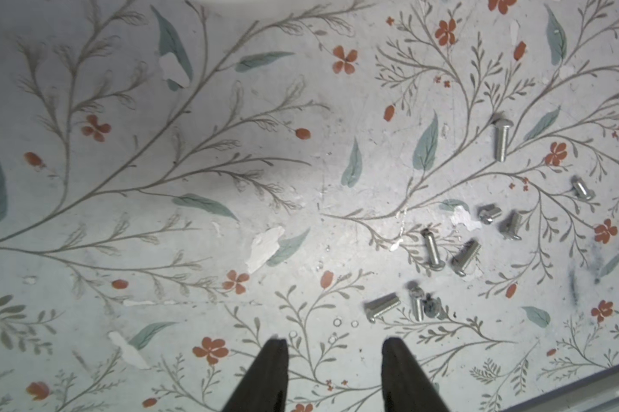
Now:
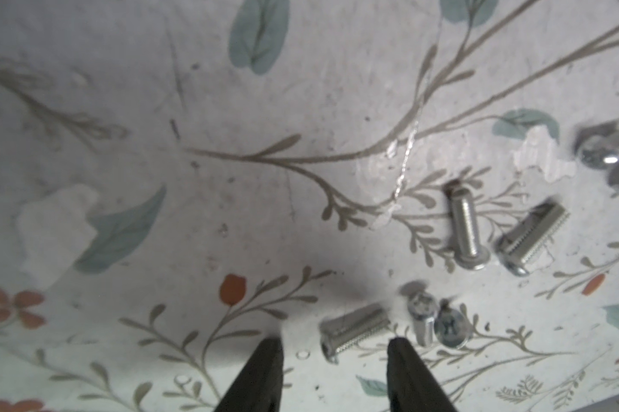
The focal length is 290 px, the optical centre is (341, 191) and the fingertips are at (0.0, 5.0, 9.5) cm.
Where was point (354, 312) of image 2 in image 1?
[382, 297]
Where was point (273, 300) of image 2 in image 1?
[343, 287]
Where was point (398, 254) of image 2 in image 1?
[402, 264]
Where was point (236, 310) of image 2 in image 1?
[326, 291]
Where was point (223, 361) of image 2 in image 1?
[314, 324]
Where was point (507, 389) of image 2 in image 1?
[477, 369]
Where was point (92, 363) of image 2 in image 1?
[255, 318]
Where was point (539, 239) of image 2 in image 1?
[470, 259]
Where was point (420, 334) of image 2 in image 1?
[417, 314]
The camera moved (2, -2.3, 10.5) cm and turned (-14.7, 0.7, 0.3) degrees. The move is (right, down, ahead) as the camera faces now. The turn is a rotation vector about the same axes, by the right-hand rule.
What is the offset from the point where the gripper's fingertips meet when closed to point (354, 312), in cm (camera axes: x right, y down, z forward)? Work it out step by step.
Match in image 1: (382, 297)
Lens distortion: small
With the camera's turn undone = (382, 297) rotated by (14.7, -0.7, -0.3) degrees = (376, 218)
Shift in y = 218 - 312 = -94 px
Pixels from centre = 218 - 191 = 27 px
Depth = (focal length * move down - pixels from centre * move ahead) / shift = (290 * (-2.3) - 27 * 10.5) / (-94) = (-667 - 283.5) / (-94) = -950.5 / (-94) = 10.1 cm
Right of the camera: about 0.5 cm
Down from the camera: about 4.0 cm
Offset = (right, down, depth) - fingertips = (0.5, 4.0, 10.1) - (0.0, 5.0, 9.5) = (0.5, -1.0, 0.6) cm
Is that point where the fingertips would close? maybe
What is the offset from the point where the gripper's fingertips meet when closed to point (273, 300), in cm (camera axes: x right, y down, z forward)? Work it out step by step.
Match in image 1: (343, 287)
Lens distortion: small
With the camera's turn undone = (343, 287) rotated by (14.7, -0.7, -0.3) degrees = (340, 209)
Shift in y = 209 - 300 = -91 px
Pixels from centre = 209 - 191 = 18 px
Depth = (focal length * move down - pixels from centre * move ahead) / shift = (290 * (-2.3) - 18 * 10.5) / (-91) = (-667 - 189) / (-91) = -856 / (-91) = 9.4 cm
Right of the camera: about -2.2 cm
Down from the camera: about 3.3 cm
Offset = (right, down, depth) - fingertips = (-2.2, 3.3, 9.4) - (0.0, 5.0, 9.5) = (-2.2, -1.7, -0.1) cm
Is that point where the fingertips would close? maybe
